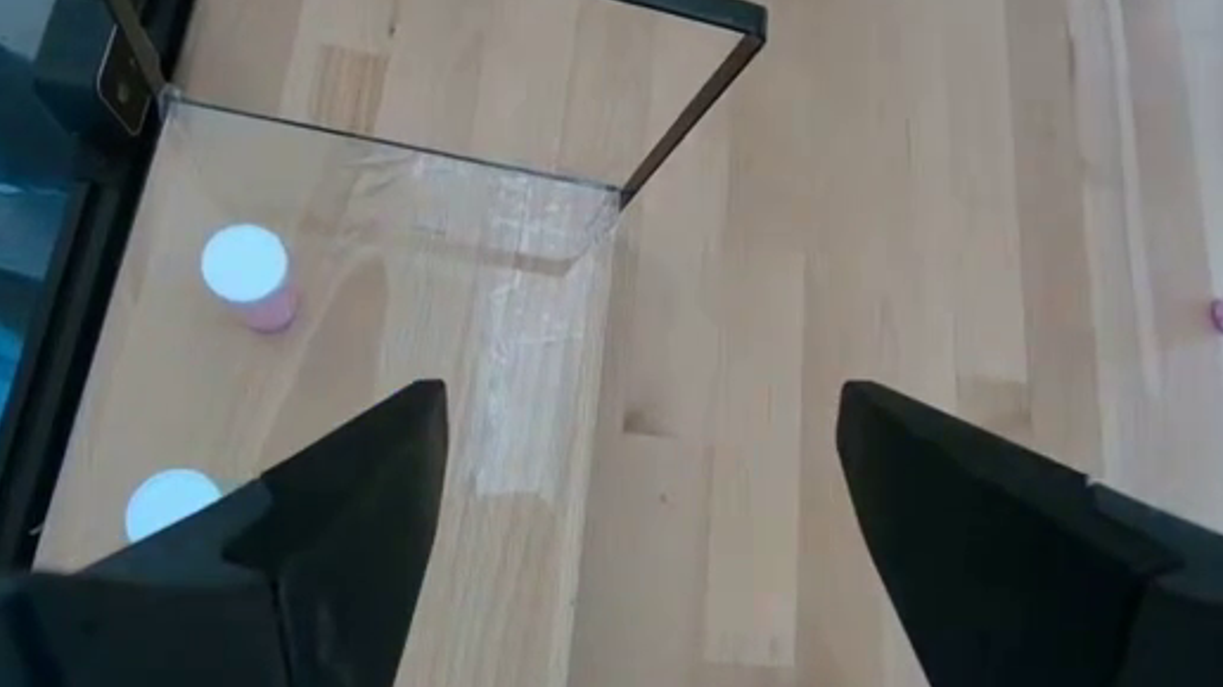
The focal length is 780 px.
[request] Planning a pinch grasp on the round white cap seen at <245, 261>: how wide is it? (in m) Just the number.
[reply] 0.026
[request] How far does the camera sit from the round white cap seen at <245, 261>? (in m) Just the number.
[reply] 0.249
